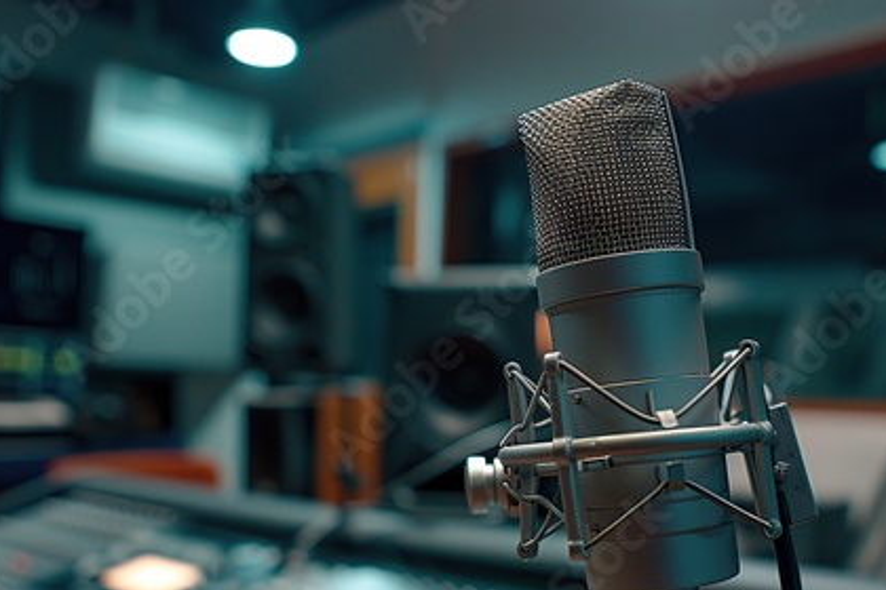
[request] Work out how far the metal grille mesh near (604, 175) is from the condenser microphone near (629, 325). In mm, please. Leave out the unit.
[reply] 56
[request] width of the metal grille mesh (mm)? Leave out the unit.
[reply] 55
[request] I want to know how far the metal grille mesh is from the camera. In mm, please. Leave out the unit.
[reply] 406
